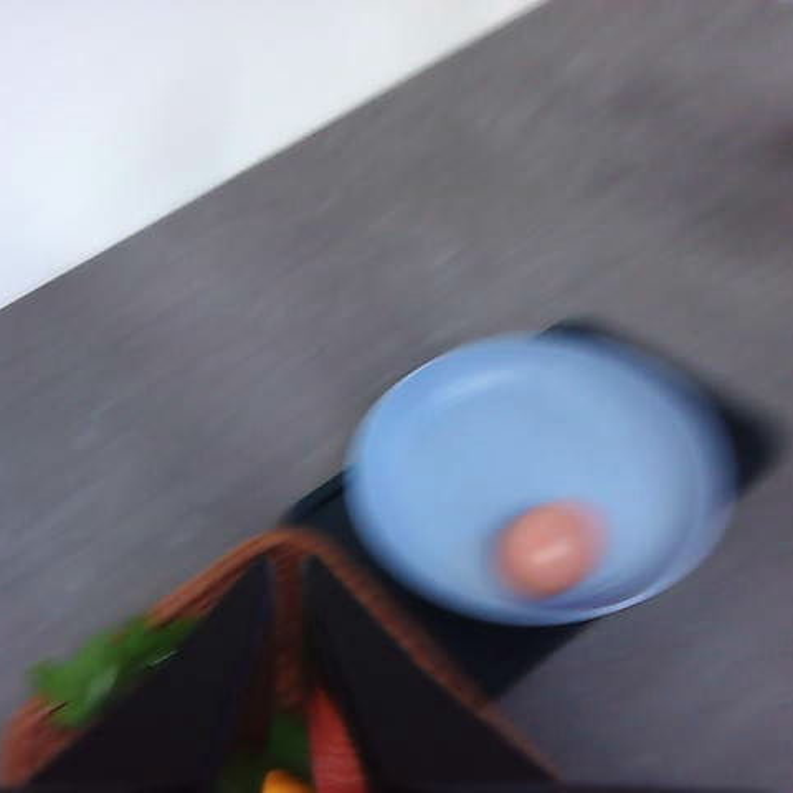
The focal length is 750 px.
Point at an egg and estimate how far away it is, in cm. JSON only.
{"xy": [549, 549], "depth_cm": 40.8}
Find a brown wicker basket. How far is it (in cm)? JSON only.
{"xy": [35, 739], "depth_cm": 37.2}
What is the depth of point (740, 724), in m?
0.359
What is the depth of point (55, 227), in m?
0.736
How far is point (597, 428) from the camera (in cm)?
48.9
